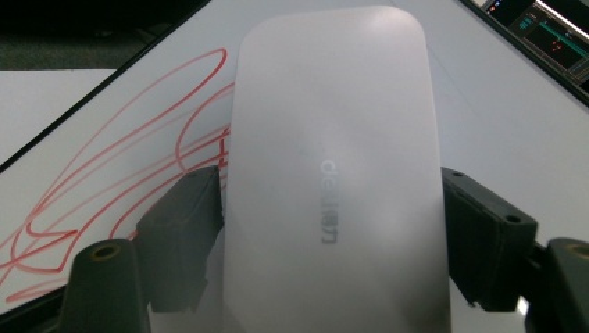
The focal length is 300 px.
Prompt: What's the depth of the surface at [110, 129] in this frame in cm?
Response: 13.5 centimetres

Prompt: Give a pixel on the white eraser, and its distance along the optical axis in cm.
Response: [334, 172], 8.3 centimetres

